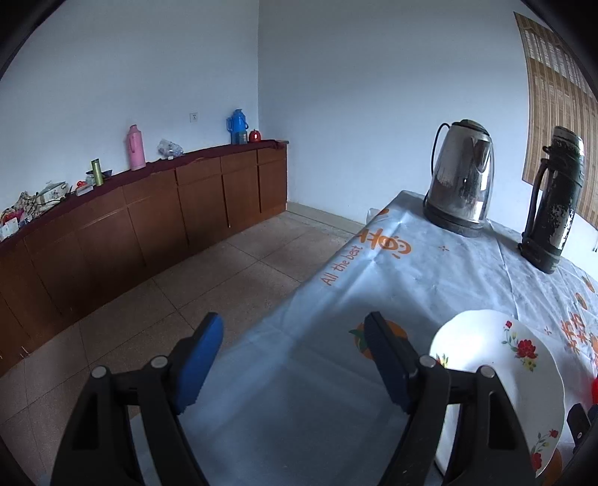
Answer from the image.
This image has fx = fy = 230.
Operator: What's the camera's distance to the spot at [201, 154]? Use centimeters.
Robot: Approximately 164.6 centimeters.
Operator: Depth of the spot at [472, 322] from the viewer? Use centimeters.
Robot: The depth is 15.0 centimeters.
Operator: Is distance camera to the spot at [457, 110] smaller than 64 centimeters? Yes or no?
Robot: No.
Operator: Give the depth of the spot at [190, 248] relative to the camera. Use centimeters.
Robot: I'd say 172.9 centimeters.
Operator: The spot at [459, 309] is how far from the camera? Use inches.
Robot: Looks like 8.6 inches.
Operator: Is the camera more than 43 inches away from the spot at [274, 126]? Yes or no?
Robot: Yes.
